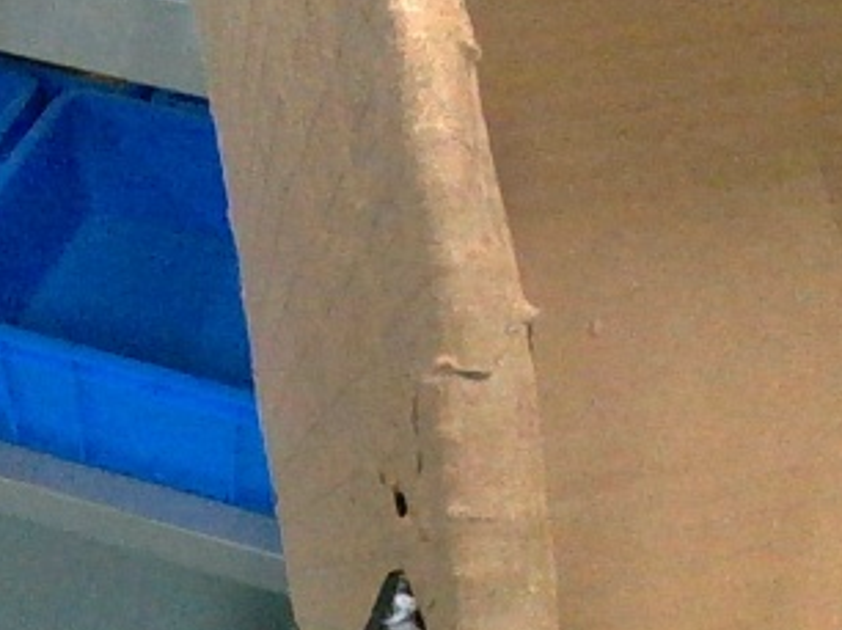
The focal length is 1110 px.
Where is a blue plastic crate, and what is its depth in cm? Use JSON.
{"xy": [97, 361], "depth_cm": 85.4}
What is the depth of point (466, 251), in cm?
6.9
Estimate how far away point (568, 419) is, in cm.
26.5
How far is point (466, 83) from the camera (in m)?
0.07
